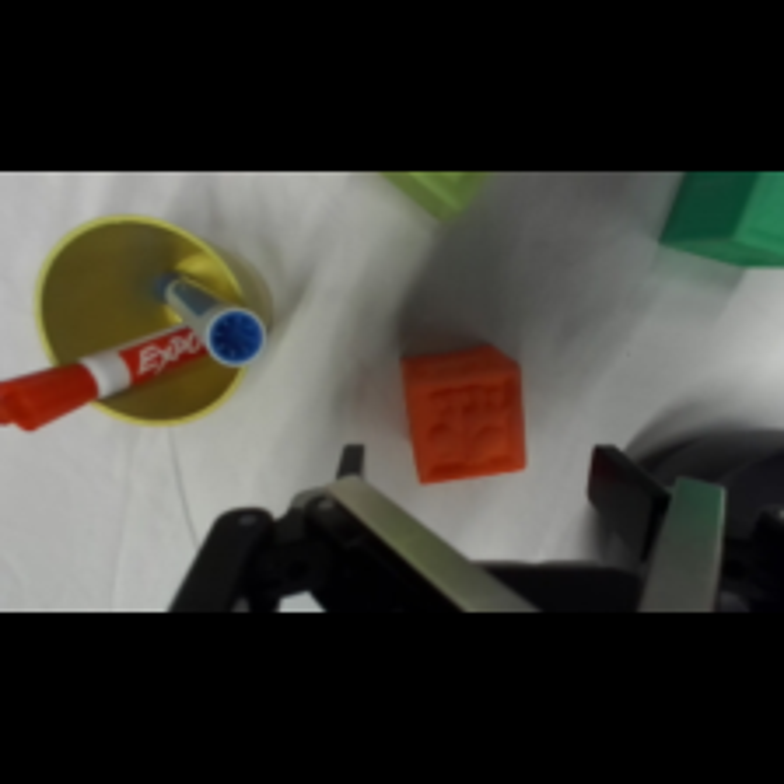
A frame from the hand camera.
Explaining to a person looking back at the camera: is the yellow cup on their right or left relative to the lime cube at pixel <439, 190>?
right

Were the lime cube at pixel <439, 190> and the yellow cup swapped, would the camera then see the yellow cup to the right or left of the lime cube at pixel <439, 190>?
right

